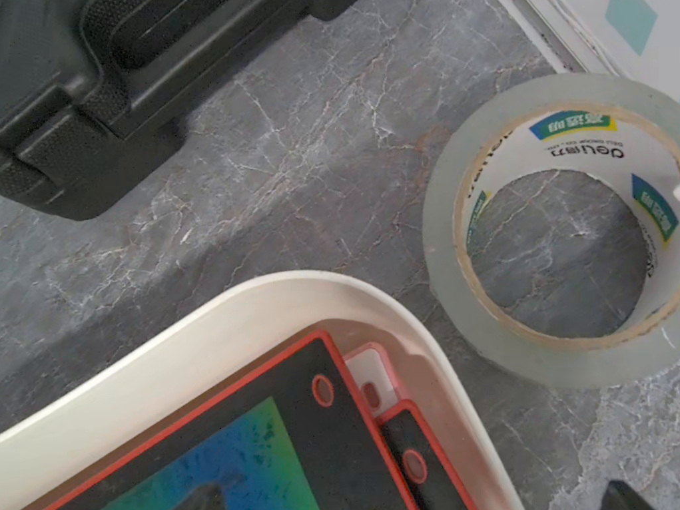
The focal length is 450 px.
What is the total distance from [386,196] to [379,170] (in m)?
0.013

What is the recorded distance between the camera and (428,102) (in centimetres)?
22.2

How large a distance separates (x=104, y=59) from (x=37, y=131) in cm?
4.0

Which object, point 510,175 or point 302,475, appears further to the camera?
point 510,175

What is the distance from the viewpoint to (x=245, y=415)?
0.551ft

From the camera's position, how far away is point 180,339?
14.4cm

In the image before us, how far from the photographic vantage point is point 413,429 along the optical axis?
153 millimetres

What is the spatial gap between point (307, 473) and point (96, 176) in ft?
0.556

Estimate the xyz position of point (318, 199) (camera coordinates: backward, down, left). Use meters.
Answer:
(-0.228, -0.026, 0.009)

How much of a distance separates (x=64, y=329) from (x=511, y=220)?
0.230m

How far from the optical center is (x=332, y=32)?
0.824ft

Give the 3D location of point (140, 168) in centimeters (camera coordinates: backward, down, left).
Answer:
(-25.3, -4.1, 10.0)

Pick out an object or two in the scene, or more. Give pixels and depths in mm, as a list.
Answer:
- screen [270,500]: 158 mm
- tape roll [582,353]: 127 mm

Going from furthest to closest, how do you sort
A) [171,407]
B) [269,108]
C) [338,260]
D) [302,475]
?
1. [269,108]
2. [338,260]
3. [171,407]
4. [302,475]

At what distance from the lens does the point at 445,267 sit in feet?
0.492

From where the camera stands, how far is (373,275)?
0.208 metres

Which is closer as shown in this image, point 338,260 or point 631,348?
point 631,348

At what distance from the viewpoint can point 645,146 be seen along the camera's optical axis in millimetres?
145
